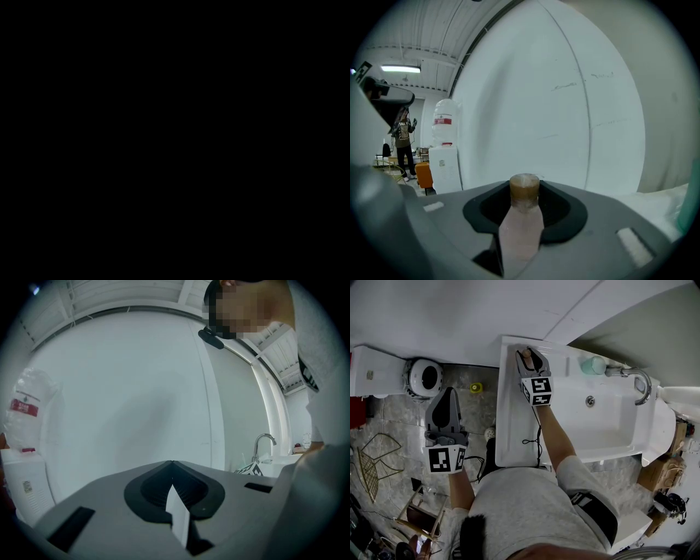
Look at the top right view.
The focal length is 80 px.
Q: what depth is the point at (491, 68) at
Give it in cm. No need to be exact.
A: The camera is 32 centimetres from the point at (491, 68).
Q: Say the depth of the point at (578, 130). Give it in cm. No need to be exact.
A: 13 centimetres from the camera.
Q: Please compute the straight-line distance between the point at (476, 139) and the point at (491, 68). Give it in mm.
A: Roughly 360 millimetres in a straight line.
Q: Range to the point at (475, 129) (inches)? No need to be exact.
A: Close to 15 inches.
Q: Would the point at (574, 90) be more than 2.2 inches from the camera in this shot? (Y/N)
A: Y.
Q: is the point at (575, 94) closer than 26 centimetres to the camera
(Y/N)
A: Y.
